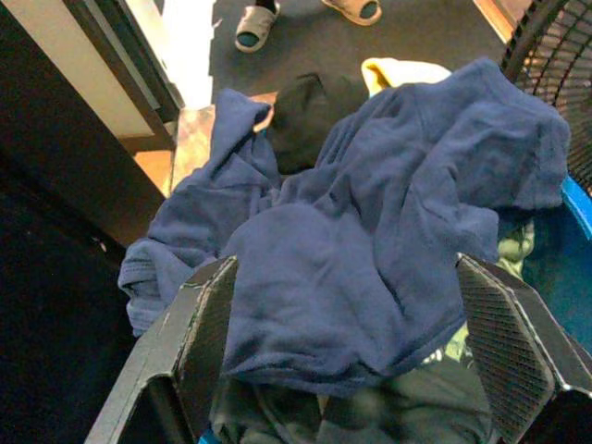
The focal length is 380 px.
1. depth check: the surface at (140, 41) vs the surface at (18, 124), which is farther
the surface at (140, 41)
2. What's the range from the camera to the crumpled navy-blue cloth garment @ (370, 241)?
about 248 millimeters
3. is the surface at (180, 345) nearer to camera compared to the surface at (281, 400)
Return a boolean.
true
